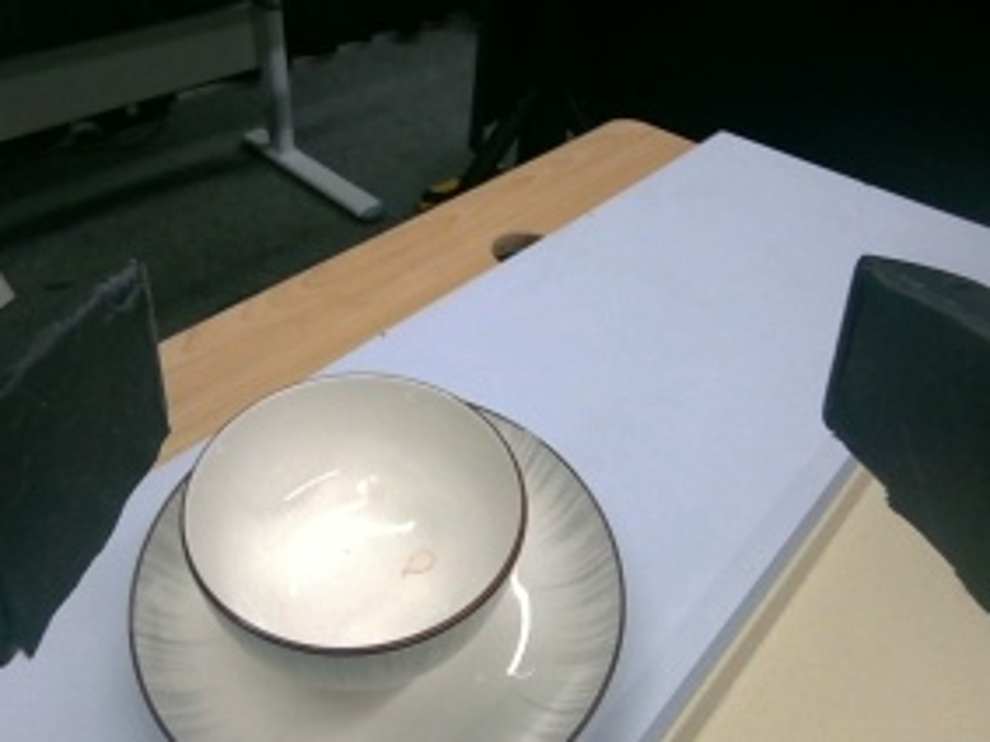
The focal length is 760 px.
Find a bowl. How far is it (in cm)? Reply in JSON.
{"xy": [372, 456], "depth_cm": 30.7}
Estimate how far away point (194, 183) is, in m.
1.919
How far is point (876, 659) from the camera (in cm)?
29.4
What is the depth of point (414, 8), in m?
2.636
